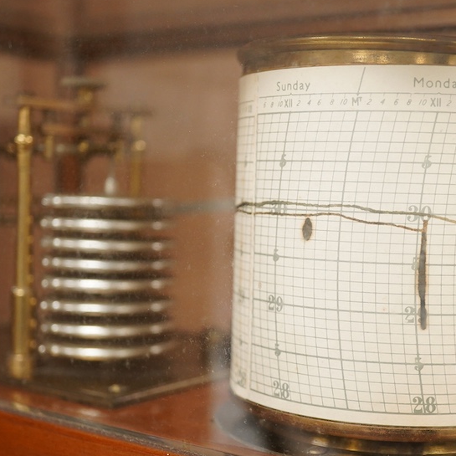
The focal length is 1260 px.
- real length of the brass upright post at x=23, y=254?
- It measures roughly 3.2 inches.
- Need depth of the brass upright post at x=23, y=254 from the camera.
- Roughly 15.0 inches.
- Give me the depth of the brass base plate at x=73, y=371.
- That's 14.5 inches.
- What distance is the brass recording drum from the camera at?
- Approximately 11.6 inches.
